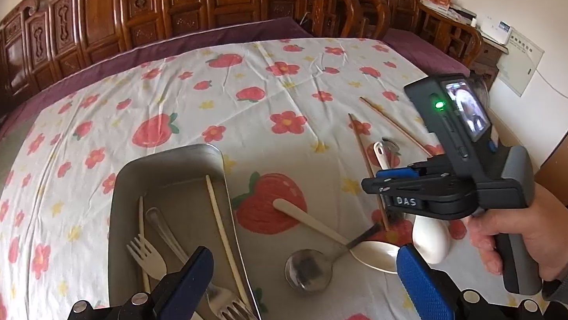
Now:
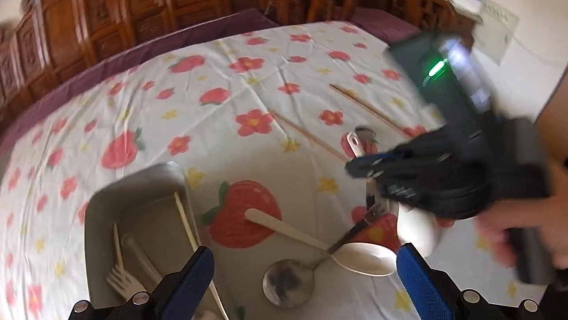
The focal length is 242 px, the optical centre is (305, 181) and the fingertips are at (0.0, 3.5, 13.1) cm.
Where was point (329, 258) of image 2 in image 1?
[347, 252]
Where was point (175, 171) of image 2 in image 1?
[213, 154]
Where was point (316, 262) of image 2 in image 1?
[336, 255]
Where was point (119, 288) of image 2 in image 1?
[138, 256]
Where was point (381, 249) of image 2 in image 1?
[395, 249]
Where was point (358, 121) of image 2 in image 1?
[383, 134]
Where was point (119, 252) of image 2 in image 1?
[142, 224]
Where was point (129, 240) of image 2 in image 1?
[153, 214]
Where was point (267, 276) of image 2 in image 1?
[289, 263]
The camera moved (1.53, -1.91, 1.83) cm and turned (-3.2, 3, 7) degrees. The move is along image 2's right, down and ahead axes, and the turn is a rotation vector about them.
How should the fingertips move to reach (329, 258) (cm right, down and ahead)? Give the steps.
Match in image 1: (347, 252)
Lens distortion: small
Without the rotation = (347, 252) rotated by (3.2, -3, -7) degrees = (341, 232)
Disparity in y = 232 - 258 = -26 px
Pixels from centre = 232 - 181 = 51 px
Depth = (focal length * move down - pixels from centre * move ahead) / disparity = (242 * (-1.91) - 51 * 1.83) / (-26) = (-462.22 - 93.33) / (-26) = -555.55 / (-26) = 21.4 cm
Right of the camera ≈ 2.2 cm
Down from the camera ≈ 7.0 cm
From the fingertips = (right, down, depth) - fingertips = (2.2, 7.0, 21.4) - (0.0, 3.5, 13.1) = (2.2, 3.5, 8.3) cm
If I closed now, would that point be between the fingertips? no
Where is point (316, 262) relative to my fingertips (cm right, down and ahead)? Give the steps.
Match in image 1: (336, 255)
Lens distortion: small
Without the rotation = (336, 255) rotated by (3.2, -3, -7) degrees = (331, 237)
Disparity in y = 237 - 262 = -25 px
Pixels from centre = 237 - 181 = 56 px
Depth = (focal length * move down - pixels from centre * move ahead) / disparity = (242 * (-1.91) - 56 * 1.83) / (-25) = (-462.22 - 102.48) / (-25) = -564.7 / (-25) = 22.6 cm
Right of the camera ≈ 1.0 cm
Down from the camera ≈ 7.9 cm
From the fingertips = (right, down, depth) - fingertips = (1.0, 7.9, 22.6) - (0.0, 3.5, 13.1) = (1.0, 4.4, 9.5) cm
If I closed now, would that point be between the fingertips? no
